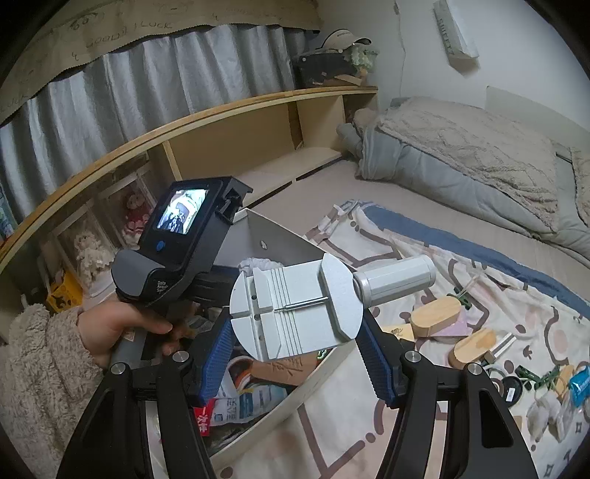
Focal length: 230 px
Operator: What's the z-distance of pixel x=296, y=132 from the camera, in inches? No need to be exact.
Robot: 38 in.
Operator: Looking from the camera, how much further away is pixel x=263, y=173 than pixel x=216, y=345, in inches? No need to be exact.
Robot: 28 in.
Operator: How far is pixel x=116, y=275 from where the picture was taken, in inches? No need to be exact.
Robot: 6 in.
